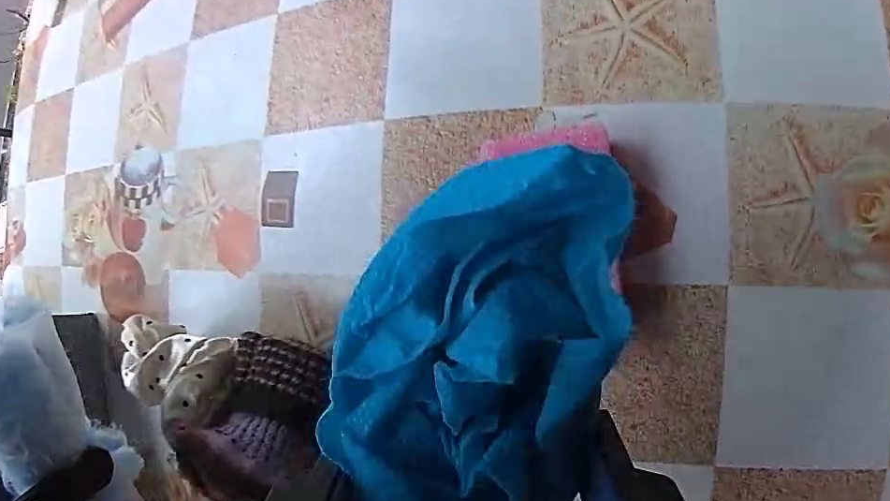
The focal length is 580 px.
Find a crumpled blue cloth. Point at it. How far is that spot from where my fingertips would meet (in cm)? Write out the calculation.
Where the fingertips would meet: at (479, 435), depth: about 12.9 cm
Crumpled blue cloth: at (497, 330), depth: about 9.3 cm
Forward = object depth - fingertip depth = 9.3 - 12.9 = -3.6 cm
Right of the fingertips: about 0.3 cm
Down from the fingertips: about -2.8 cm
Distance = sqrt(forward^2 + right^2 + down^2) = sqrt((-3.6)^2 + 0.3^2 + (-2.8)^2) = 4.6 cm
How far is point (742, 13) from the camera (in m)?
0.177
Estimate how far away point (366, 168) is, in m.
0.231
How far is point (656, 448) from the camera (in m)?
0.190
